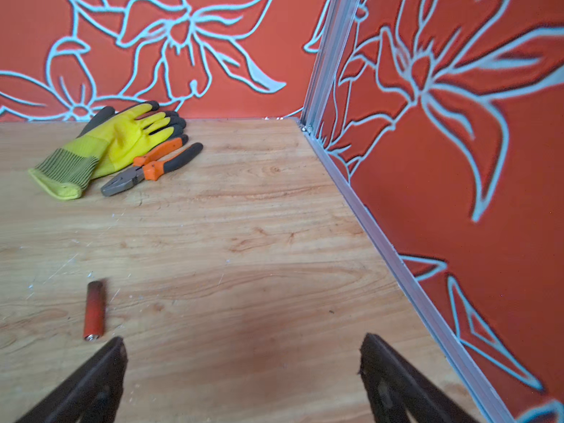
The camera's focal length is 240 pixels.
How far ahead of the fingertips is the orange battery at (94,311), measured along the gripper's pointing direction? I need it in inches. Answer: 3.7
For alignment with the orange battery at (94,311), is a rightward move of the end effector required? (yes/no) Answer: No
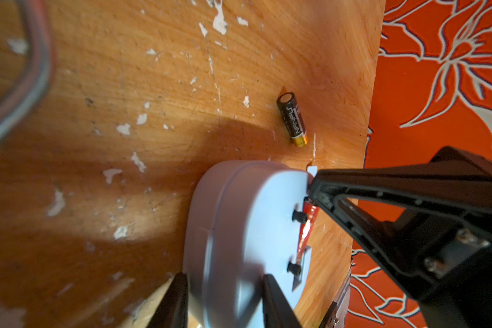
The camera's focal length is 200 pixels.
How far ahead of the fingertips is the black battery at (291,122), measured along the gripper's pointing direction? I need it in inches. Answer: 4.0
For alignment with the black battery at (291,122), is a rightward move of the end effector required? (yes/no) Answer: Yes
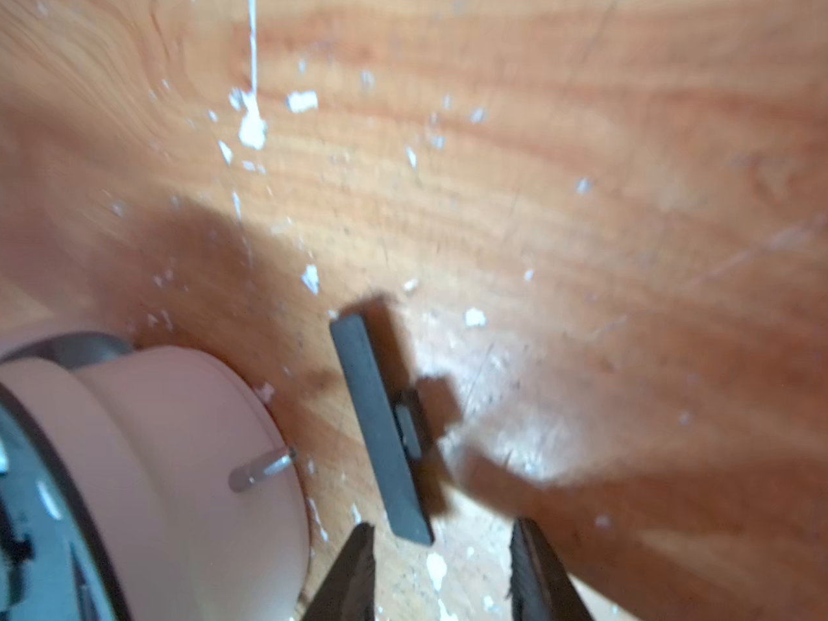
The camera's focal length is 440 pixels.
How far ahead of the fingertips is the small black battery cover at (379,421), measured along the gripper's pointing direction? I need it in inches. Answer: 0.9
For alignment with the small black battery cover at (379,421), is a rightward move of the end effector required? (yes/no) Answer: No
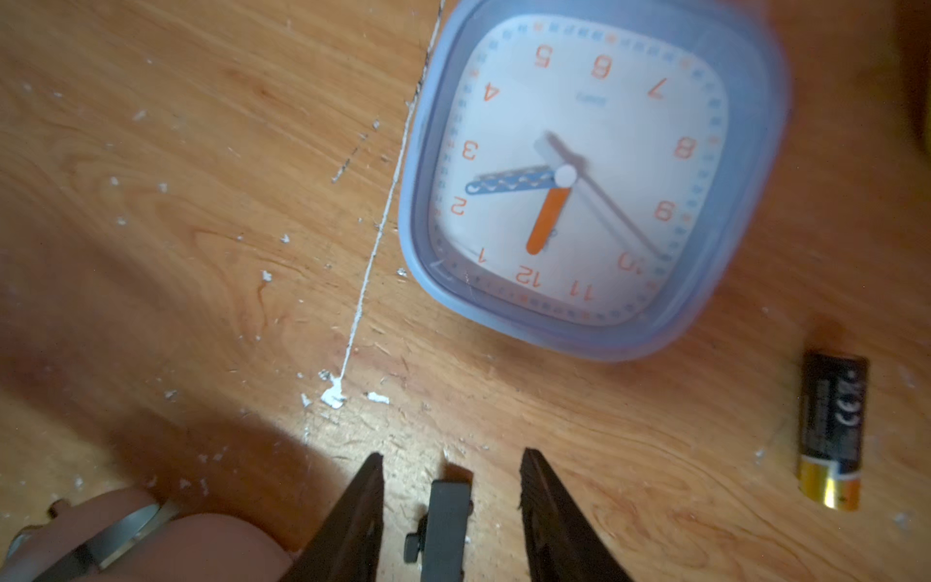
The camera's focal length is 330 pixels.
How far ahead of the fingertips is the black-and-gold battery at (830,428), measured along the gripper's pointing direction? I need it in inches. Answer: 0.8
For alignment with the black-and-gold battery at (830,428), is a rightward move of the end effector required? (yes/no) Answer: Yes
